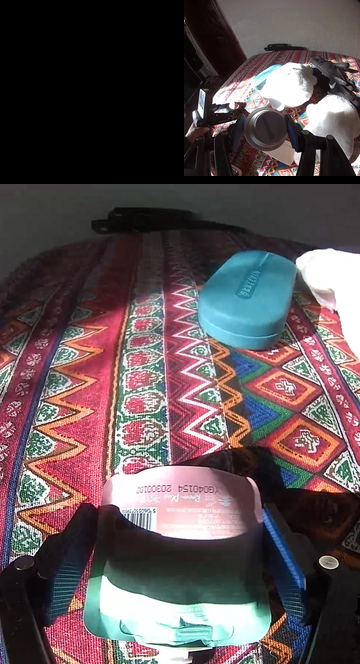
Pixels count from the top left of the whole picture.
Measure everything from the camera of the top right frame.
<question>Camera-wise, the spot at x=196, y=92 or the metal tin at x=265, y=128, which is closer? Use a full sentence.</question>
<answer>Of the spot at x=196, y=92 and the metal tin at x=265, y=128, the lower depth value goes to the metal tin at x=265, y=128.</answer>
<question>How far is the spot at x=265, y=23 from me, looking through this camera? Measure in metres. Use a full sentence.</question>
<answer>From the viewpoint of this photo, the spot at x=265, y=23 is 0.543 m away.</answer>
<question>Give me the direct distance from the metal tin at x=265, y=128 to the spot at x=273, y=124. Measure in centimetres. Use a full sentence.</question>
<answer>The estimated distance from the spot at x=273, y=124 to the metal tin at x=265, y=128 is 1.0 cm.</answer>
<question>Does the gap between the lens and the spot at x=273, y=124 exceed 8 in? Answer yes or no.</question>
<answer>no</answer>
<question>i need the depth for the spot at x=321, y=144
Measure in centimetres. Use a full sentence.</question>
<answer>The spot at x=321, y=144 appears at a camera distance of 5.9 cm.</answer>
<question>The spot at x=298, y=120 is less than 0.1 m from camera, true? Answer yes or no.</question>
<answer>no</answer>
